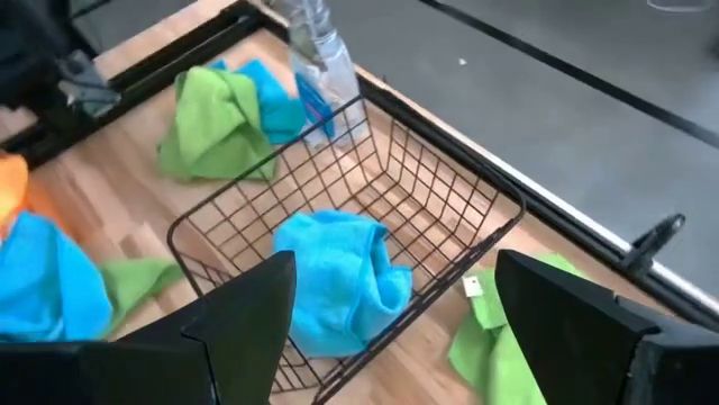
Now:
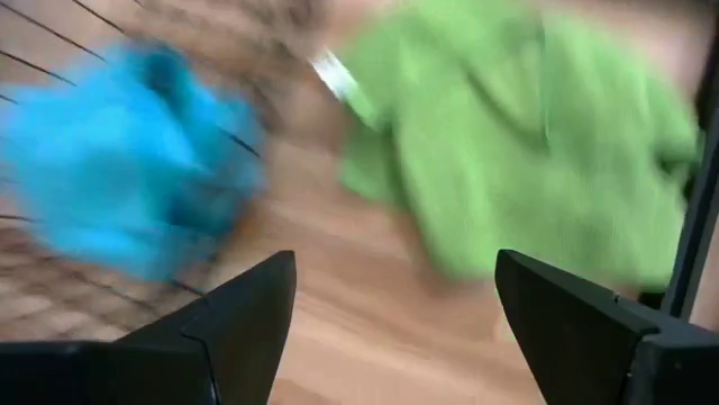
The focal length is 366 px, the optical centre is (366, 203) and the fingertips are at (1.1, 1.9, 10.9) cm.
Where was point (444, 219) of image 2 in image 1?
out of view
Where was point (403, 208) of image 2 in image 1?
[483, 399]
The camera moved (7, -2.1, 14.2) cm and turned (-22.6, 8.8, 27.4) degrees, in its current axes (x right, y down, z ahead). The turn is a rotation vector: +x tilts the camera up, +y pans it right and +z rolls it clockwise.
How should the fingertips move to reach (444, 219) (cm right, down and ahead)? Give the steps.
Match in image 1: out of view, so can't triangulate
Depth by eye ~ 26.0 cm
Right of the camera = (x - centre x) * depth / focal length = (444 - 366) * 26.0 / 366 = 5.5 cm
Down from the camera = (y - centre y) * depth / focal length = (219 - 203) * 26.0 / 366 = 1.1 cm
Offset = (right, down, depth) - fingertips = (5.5, 1.1, 26.0) - (1.1, 1.9, 10.9) = (4.4, -0.8, 15.1) cm
Between the fingers? no
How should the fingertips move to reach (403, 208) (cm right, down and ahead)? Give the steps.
Match in image 1: (483, 399)
Lens distortion: small
With the camera's turn undone = (483, 399) rotated by (22.6, -8.8, -27.4) degrees = (452, 187)
Disparity in x = 452 - 403 = 49 px
Pixels from centre = 452 - 366 = 86 px
Depth = (focal length * move right - pixels from centre * move ahead) / disparity = (366 * 7 - 86 * 14.2) / 49 = (2562 - 1221.2) / 49 = 1340.8 / 49 = 27.4 cm
Right of the camera = (x - centre x) * depth / focal length = (403 - 366) * 27.4 / 366 = 2.8 cm
Down from the camera = (y - centre y) * depth / focal length = (208 - 203) * 27.4 / 366 = 0.4 cm
Offset = (right, down, depth) - fingertips = (2.8, 0.4, 27.4) - (1.1, 1.9, 10.9) = (1.7, -1.5, 16.5) cm
Between the fingers? no
